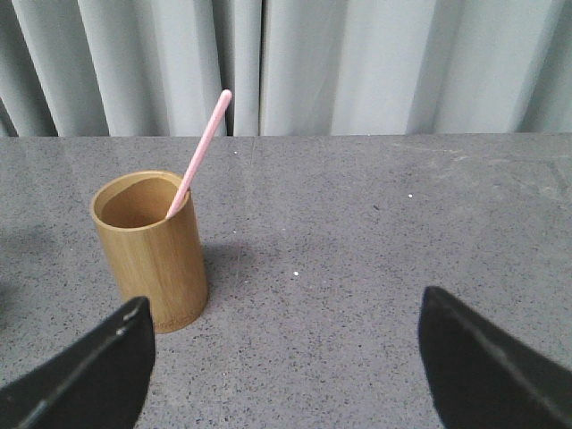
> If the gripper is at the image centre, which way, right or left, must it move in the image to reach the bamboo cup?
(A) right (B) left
(B)
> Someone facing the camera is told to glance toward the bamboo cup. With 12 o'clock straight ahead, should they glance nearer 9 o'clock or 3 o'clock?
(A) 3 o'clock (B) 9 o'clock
(A)
